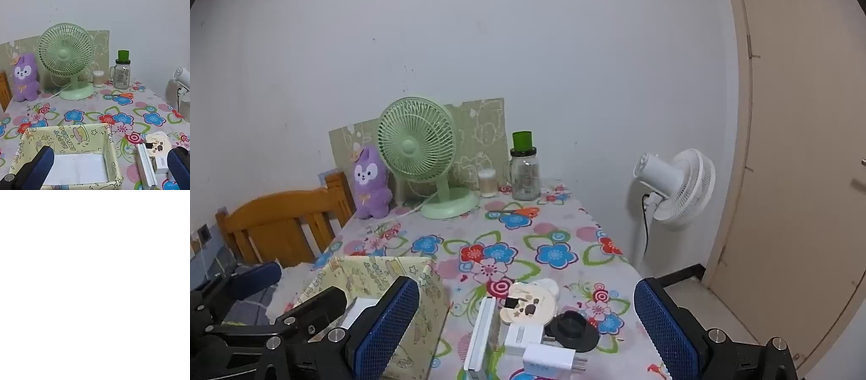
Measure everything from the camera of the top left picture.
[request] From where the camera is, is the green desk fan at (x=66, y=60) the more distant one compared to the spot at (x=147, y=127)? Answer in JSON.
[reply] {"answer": true}
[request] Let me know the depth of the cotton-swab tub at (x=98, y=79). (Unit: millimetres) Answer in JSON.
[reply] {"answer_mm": 728}
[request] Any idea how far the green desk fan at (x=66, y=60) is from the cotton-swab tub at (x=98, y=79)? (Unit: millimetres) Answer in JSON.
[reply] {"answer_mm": 252}
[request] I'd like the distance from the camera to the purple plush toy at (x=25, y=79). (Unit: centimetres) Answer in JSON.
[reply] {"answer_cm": 61.1}
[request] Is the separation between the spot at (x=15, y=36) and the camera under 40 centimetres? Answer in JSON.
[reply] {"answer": false}
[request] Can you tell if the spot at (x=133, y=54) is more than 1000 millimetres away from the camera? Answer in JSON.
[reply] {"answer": false}
